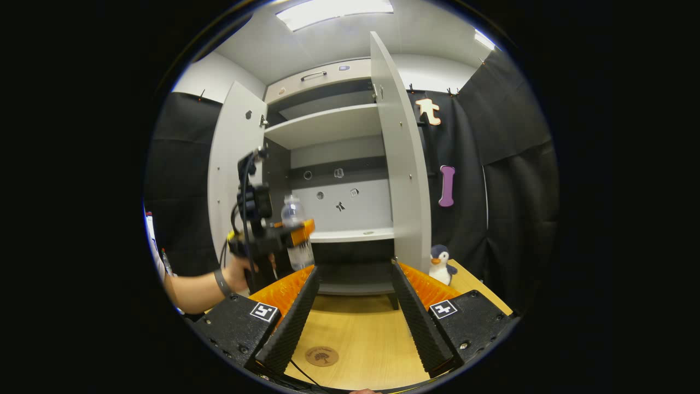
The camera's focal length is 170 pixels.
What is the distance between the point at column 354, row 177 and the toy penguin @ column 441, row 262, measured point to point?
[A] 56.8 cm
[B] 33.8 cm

A

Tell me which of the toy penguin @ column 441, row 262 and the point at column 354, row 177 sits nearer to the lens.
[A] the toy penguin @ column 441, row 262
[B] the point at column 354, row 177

A

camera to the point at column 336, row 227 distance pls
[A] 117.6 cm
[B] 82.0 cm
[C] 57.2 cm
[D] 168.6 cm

B

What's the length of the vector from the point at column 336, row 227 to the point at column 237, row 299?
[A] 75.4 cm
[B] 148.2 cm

A

